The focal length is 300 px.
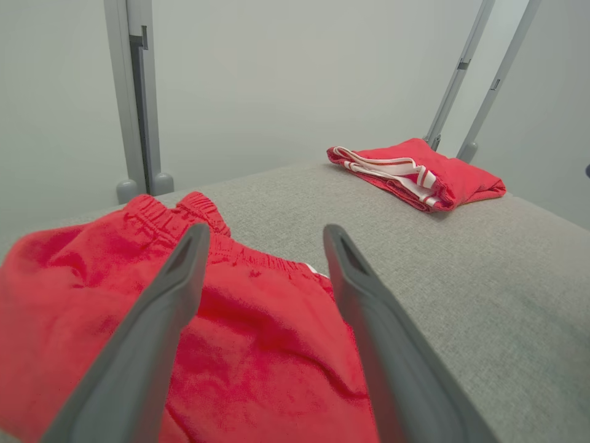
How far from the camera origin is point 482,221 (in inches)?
14.73

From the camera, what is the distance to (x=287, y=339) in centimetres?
14.1

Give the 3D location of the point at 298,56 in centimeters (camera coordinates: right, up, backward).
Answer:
(0.8, 34.9, -63.0)

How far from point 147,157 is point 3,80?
23.1cm

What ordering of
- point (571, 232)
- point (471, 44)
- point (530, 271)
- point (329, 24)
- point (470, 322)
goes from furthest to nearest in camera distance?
point (471, 44)
point (329, 24)
point (571, 232)
point (530, 271)
point (470, 322)

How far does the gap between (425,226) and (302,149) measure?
1.639 feet

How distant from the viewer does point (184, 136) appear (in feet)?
1.90

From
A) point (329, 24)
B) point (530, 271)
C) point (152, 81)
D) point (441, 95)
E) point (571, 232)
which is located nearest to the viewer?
point (530, 271)

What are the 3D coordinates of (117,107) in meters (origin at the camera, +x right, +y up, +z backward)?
(-0.293, 0.187, -0.475)

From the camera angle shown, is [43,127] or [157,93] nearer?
[43,127]

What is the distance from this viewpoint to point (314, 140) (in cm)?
79.9

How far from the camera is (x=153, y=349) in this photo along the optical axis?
0.06 meters

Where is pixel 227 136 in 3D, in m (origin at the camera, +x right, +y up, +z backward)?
(-0.144, 0.180, -0.635)

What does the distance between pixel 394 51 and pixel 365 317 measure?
896mm

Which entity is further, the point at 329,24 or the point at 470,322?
the point at 329,24

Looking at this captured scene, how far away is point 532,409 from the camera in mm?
192

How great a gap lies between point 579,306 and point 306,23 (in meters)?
0.62

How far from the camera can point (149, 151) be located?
549mm

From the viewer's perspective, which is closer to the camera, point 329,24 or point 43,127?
point 43,127

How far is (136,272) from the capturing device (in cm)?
16.0

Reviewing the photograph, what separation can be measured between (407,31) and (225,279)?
0.88 metres

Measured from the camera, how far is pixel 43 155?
0.45m

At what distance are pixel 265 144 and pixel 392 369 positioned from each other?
26.89 inches
